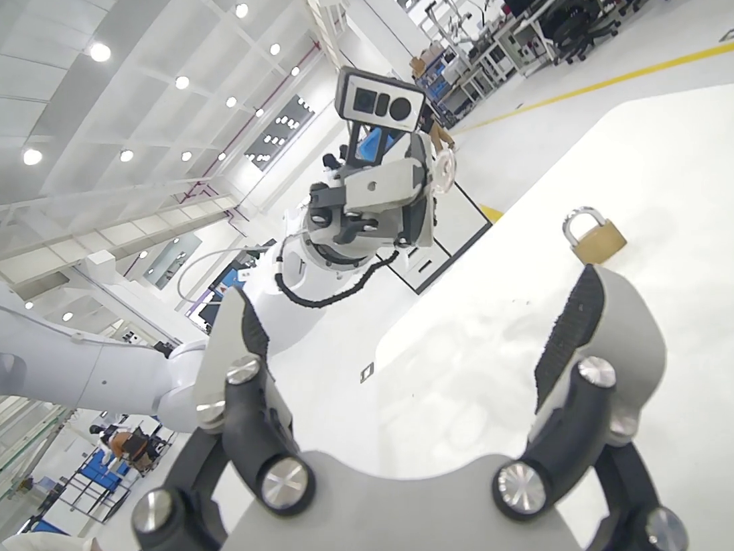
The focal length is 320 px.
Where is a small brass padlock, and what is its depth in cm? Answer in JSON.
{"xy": [595, 234], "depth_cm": 30.2}
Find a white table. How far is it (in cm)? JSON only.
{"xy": [710, 210], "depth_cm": 25.4}
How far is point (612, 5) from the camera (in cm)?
335.4
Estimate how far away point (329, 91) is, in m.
5.846
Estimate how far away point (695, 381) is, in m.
0.182
